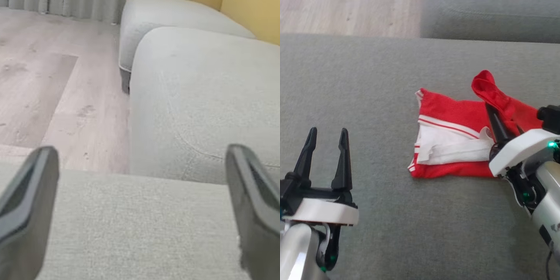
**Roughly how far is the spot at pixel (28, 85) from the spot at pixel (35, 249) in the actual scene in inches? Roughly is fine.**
70

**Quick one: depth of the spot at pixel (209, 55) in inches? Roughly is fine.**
43

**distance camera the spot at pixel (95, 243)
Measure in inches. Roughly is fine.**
12

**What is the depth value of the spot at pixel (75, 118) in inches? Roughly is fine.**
60

